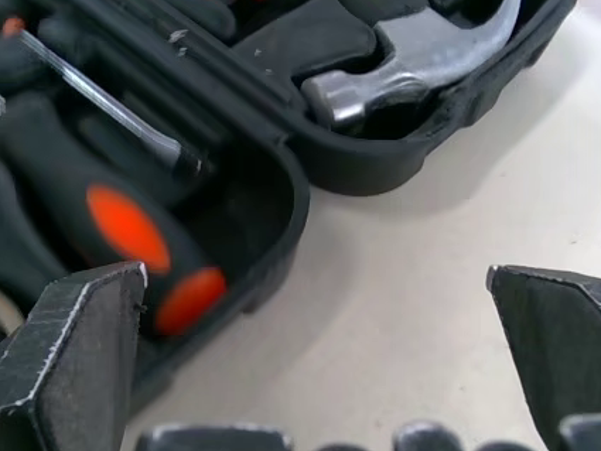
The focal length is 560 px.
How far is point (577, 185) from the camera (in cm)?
19.2
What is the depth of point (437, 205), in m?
0.18
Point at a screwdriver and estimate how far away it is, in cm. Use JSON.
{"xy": [105, 217], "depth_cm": 14.7}
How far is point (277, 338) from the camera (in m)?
0.15
